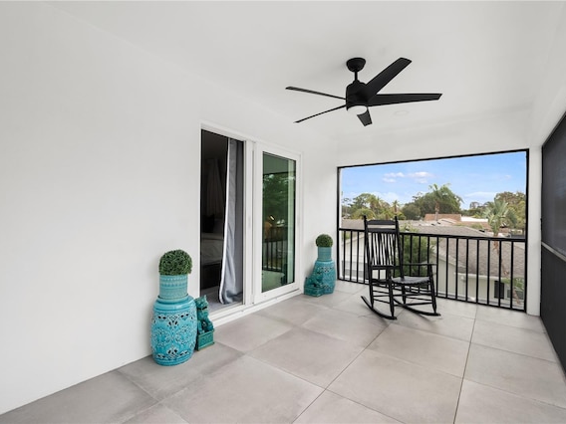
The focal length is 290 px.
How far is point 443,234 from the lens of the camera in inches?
168

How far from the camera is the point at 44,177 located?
1974mm

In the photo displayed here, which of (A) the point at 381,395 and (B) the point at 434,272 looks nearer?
(A) the point at 381,395

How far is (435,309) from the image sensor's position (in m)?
3.45

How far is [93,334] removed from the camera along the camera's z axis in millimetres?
2201

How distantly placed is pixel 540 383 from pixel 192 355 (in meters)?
2.69

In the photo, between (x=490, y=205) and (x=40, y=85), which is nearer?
(x=40, y=85)

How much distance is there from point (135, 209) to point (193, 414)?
1573mm

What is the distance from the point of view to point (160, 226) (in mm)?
2606

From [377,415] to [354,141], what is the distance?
162 inches

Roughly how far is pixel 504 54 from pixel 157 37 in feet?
9.36

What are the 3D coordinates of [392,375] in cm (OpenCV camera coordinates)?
(84, 125, 217)

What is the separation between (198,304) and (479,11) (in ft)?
10.3

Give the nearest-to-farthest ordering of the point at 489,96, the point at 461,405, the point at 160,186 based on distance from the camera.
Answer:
1. the point at 461,405
2. the point at 160,186
3. the point at 489,96

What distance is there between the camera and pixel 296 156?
4.36 m

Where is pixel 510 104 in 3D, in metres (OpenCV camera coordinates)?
(2.78, -1.32, 3.40)

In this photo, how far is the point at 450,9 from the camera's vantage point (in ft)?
6.13

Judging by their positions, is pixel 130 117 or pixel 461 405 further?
pixel 130 117

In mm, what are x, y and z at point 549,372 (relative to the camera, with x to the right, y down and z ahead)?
(2085, 1257, 2173)

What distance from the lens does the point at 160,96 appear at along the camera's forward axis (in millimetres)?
2604

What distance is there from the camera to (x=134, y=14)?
2047 millimetres

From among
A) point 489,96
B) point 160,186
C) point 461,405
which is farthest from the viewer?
point 489,96

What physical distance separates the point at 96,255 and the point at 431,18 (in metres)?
2.96
